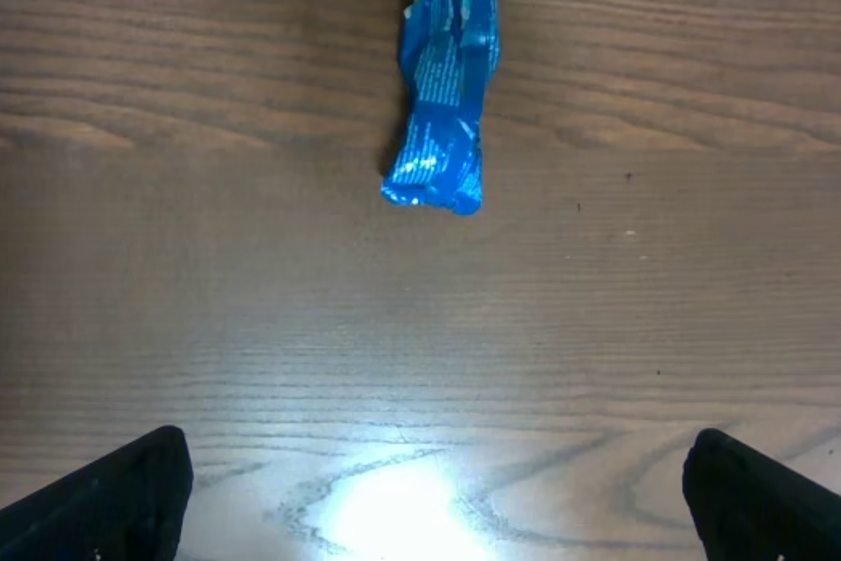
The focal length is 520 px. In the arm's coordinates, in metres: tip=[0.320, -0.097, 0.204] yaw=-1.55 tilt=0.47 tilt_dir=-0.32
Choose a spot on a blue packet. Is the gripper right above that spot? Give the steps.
Blue packet: pixel (450, 29)
Going straight down, the gripper lands at: (371, 324)
Gap right in the picture ≈ 0.038 m
Gap up in the picture ≈ 0.162 m
Picture right, in the arm's axes = (cos(yaw), sin(yaw)) = (cos(-1.55), sin(-1.55)) = (0.021, -1.000)
Picture up, in the arm's axes = (-sin(yaw), cos(yaw)) = (1.000, 0.021)
Move = gap right * picture right + gap up * picture up = 0.038 * (0.021, -1.000) + 0.162 * (1.000, 0.021) = (0.163, -0.035) m
Goal = tip + move = (0.320, -0.097) + (0.163, -0.035) = (0.483, -0.132) m
Length of the move = sqrt(0.163^2 + (-0.035)^2) = 0.167 m
Lined up (within 0.02 m)? 0.167 >= 0.02, so no
